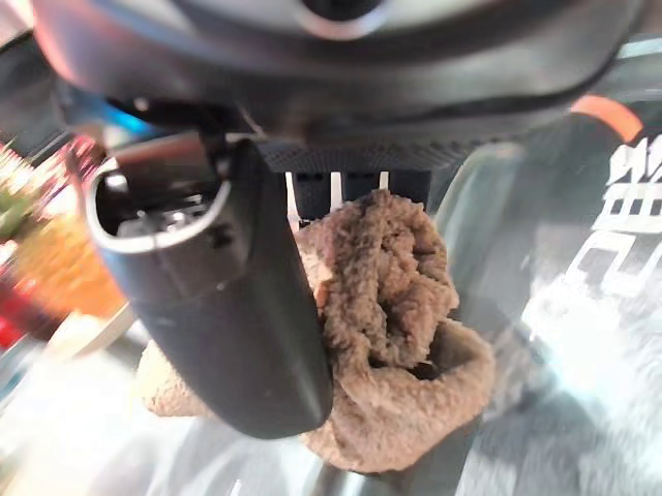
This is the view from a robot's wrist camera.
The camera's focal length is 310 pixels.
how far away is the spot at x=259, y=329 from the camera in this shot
approx. 0.060 m
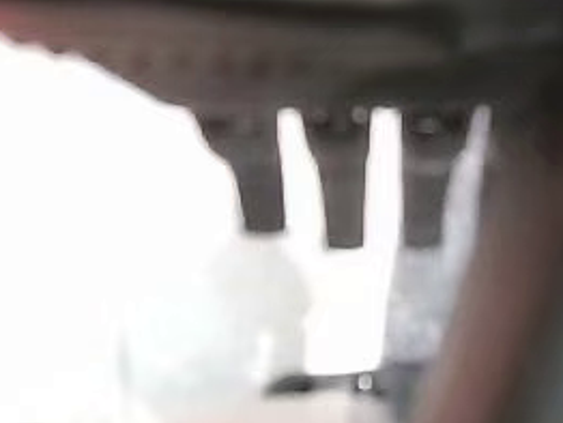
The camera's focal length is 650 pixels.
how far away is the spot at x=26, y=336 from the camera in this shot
approx. 0.538 m
